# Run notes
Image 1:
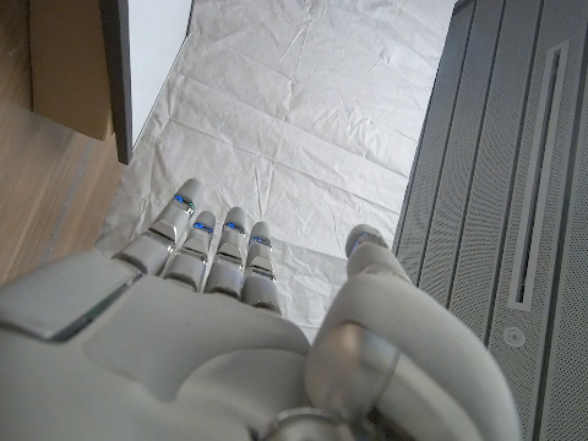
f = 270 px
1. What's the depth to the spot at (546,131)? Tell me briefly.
Close to 140.9 cm.
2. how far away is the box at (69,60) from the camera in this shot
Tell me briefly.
Approximately 19.3 cm.
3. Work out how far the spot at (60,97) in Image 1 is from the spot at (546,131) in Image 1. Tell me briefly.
roughly 183.8 cm
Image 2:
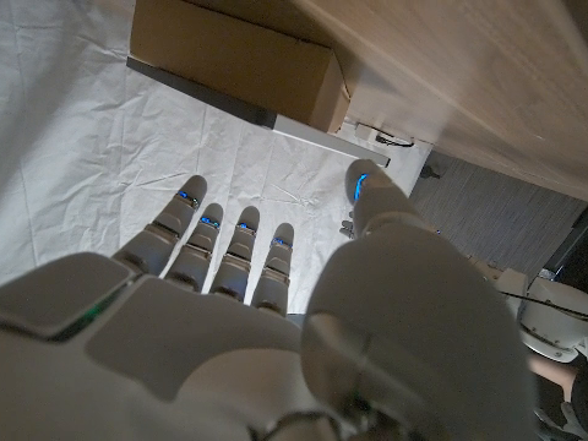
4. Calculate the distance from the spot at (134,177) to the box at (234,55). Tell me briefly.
Just about 59.8 cm.
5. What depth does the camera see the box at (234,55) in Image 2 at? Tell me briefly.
Around 25.2 cm.
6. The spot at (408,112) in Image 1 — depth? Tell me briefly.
Close to 100.8 cm.
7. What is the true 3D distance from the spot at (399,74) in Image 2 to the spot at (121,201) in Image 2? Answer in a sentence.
They're about 74.8 cm apart.
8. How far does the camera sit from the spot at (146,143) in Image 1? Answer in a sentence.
The depth is 62.8 cm.
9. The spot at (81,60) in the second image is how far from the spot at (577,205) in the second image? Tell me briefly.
Around 221.2 cm, point to point.
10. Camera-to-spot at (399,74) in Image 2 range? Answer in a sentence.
It's roughly 24.6 cm from the lens.
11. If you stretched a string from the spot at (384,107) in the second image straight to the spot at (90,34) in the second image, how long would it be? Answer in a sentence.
The distance is about 62.4 cm.
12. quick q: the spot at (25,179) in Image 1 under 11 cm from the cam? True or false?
false
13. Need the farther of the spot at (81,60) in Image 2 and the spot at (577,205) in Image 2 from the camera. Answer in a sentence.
That would be the spot at (577,205) in Image 2.
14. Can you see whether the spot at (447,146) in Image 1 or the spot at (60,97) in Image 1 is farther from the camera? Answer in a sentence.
It's the spot at (447,146) in Image 1.
